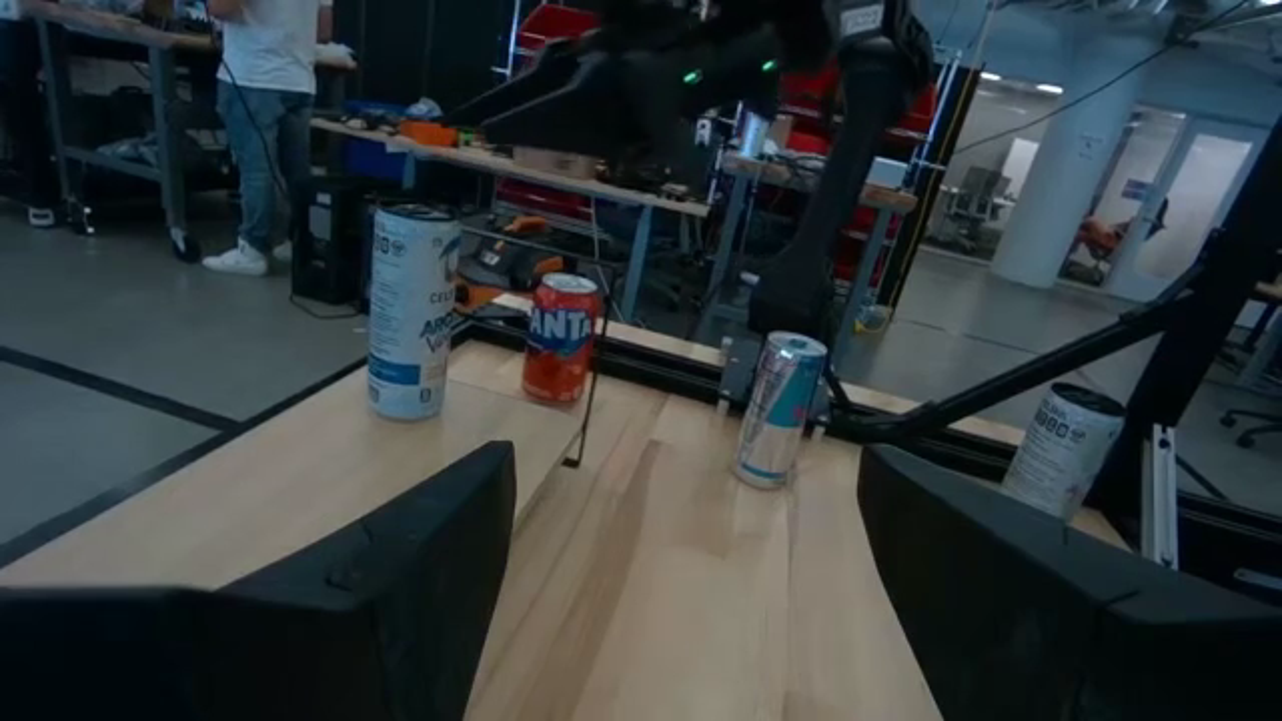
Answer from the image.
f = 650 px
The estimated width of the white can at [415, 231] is 5.3 cm.
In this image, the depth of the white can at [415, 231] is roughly 43.5 cm.
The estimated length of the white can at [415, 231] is 15.6 cm.
